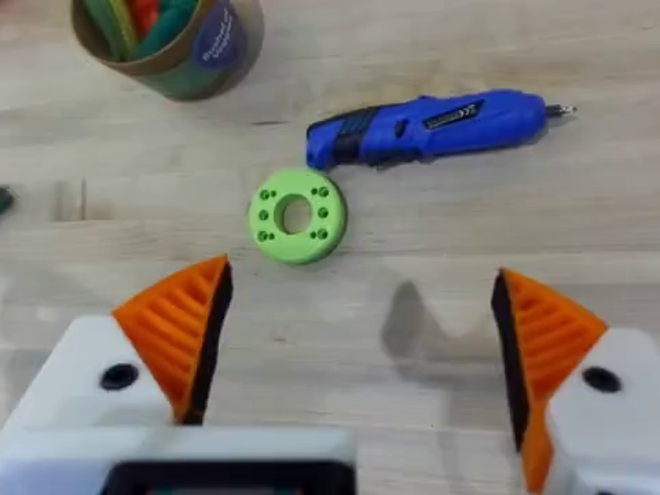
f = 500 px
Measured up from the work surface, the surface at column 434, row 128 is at 4.1 cm.
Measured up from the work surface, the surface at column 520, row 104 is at 4.1 cm.
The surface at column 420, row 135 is 3.9 cm above the work surface.
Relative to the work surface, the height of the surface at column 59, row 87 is 0.0 cm.
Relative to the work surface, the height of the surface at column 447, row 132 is 3.9 cm.
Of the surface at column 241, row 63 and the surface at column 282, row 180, the surface at column 241, row 63 is lower.
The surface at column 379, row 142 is 3.5 cm above the work surface.
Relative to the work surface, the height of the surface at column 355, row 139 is 3.6 cm.
